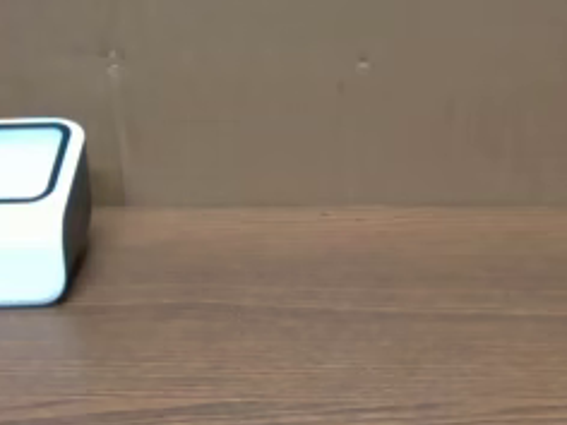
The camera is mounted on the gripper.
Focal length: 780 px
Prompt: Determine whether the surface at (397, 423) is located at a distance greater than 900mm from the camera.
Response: no

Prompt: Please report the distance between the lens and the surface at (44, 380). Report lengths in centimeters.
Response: 43.4cm

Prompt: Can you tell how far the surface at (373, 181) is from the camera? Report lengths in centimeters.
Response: 63.8cm

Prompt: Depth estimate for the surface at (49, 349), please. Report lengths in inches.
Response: 18.2in

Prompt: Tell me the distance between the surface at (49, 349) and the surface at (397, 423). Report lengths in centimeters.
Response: 21.1cm

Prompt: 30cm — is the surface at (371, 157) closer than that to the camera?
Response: no

